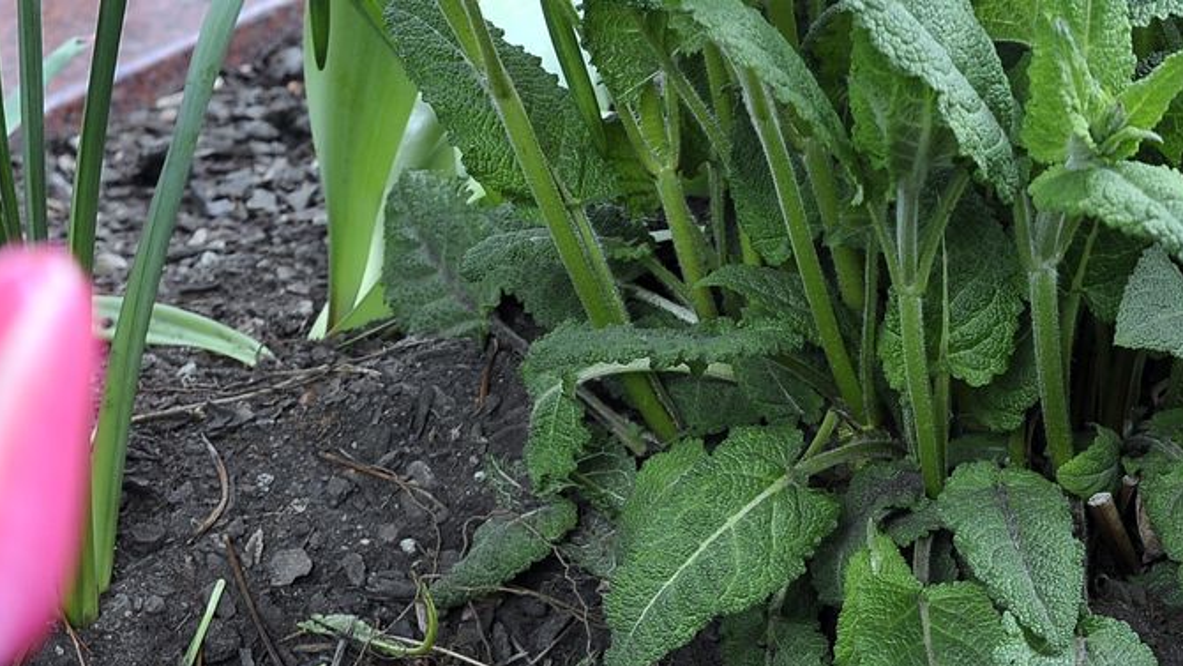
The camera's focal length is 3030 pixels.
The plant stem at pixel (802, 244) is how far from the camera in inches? 34.8 inches.
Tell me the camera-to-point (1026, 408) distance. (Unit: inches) 36.5 inches.
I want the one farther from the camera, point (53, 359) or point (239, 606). Point (239, 606).
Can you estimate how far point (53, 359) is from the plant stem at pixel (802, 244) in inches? 18.0 inches.
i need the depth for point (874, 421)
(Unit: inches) 37.1 inches.
